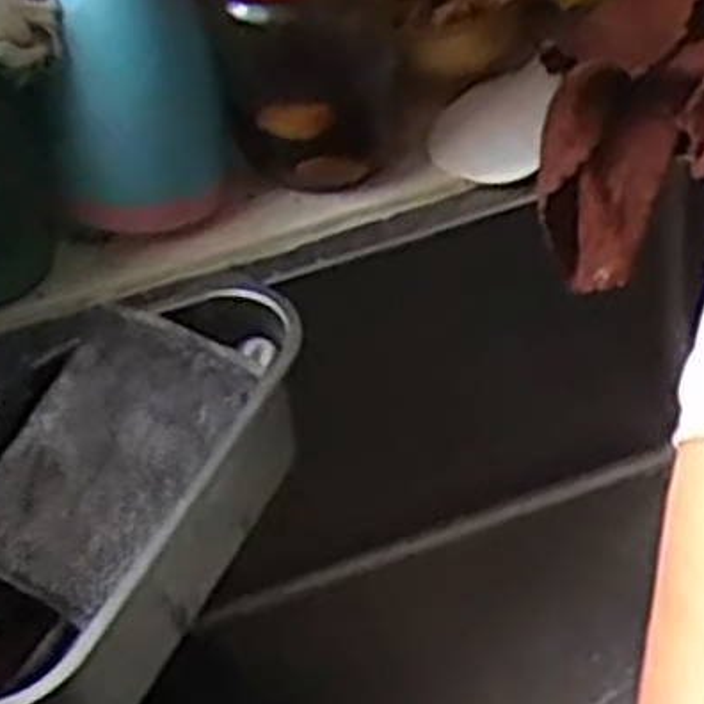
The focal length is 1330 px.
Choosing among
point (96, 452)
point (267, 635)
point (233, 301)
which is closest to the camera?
point (96, 452)

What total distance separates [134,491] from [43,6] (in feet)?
0.690

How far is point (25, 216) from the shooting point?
0.601 m

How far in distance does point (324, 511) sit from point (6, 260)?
0.232m

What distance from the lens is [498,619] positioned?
73.8 cm

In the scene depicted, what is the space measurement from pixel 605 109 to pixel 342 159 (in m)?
0.127

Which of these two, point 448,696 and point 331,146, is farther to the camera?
point 448,696

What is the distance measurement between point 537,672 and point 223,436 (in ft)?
0.761

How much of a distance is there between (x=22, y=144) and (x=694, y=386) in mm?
344

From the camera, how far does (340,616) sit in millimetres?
726

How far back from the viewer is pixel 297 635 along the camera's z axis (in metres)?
0.720

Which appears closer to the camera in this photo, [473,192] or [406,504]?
[473,192]

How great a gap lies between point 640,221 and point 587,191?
2.9 cm

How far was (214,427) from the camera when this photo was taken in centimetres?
55.2

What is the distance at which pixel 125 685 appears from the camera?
53.0cm

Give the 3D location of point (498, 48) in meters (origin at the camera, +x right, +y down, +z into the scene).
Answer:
(0.077, -0.159, 0.695)

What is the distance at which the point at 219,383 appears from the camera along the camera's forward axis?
1.852ft

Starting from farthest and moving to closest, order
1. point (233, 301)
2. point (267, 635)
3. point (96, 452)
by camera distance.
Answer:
point (267, 635) > point (233, 301) > point (96, 452)

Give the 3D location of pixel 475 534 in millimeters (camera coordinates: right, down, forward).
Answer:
(70, 102, 744)

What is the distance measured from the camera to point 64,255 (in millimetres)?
619

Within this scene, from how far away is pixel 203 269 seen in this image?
62.6 cm

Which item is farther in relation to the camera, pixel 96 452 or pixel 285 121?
pixel 285 121

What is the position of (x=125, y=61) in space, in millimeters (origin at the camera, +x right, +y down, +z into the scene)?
(-98, -127, 586)
